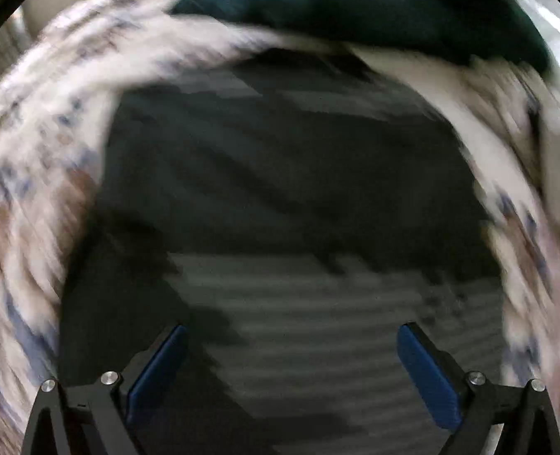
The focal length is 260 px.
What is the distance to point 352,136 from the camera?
0.265m

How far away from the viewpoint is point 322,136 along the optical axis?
26.2cm

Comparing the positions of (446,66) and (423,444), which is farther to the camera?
(446,66)

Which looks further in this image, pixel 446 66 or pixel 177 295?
pixel 446 66

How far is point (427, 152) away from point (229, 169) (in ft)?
0.768

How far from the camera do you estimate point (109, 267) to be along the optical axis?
0.652ft

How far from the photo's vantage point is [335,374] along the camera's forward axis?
0.183 meters

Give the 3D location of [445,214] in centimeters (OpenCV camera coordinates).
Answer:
(18.6, -1.9, 24.2)

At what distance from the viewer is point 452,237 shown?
0.767 ft

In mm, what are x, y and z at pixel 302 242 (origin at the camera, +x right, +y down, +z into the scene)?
(19, 13, 221)

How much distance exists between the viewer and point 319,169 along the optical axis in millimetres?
247

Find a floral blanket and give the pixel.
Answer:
(20, 216)

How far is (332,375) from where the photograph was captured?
0.599 ft

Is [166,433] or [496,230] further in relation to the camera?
[496,230]

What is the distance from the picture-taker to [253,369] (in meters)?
0.181

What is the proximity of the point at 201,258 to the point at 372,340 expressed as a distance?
166 mm

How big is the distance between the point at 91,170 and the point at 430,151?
0.412m

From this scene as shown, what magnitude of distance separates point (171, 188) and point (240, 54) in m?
0.236
